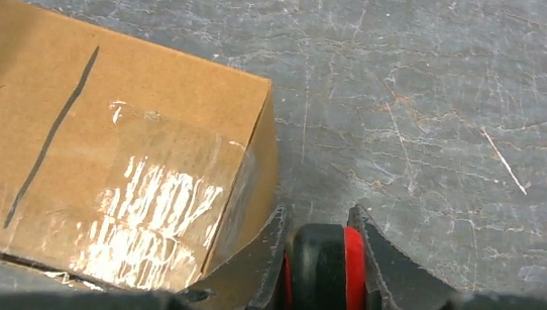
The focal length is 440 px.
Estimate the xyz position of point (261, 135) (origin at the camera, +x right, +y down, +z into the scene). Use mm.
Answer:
(-5, -9, 219)

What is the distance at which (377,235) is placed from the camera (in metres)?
0.110

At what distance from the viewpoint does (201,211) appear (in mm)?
191

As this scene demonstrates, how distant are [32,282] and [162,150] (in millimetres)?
210

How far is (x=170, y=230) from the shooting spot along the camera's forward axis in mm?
189

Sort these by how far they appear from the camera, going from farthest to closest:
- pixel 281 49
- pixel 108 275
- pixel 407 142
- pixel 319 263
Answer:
pixel 281 49
pixel 407 142
pixel 108 275
pixel 319 263

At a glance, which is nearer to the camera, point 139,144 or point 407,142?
point 139,144

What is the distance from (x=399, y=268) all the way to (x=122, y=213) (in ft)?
0.451

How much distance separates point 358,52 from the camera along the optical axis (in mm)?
397

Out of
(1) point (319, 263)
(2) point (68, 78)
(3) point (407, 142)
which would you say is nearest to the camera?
(1) point (319, 263)

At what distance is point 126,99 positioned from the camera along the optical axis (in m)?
0.208

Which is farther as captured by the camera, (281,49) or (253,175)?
(281,49)

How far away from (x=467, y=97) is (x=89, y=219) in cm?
32.6

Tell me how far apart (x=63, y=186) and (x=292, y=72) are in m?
0.237

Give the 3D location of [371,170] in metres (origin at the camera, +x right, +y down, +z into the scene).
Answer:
(0.084, 0.013, 0.361)

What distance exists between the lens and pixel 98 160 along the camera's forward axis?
20.0cm

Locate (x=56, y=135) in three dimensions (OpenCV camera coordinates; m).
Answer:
(-0.094, -0.008, 0.204)

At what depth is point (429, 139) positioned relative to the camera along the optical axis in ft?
1.209

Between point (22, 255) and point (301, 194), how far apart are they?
0.207 meters

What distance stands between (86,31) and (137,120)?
5.4cm

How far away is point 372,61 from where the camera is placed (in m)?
0.394

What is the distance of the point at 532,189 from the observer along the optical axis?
352 mm
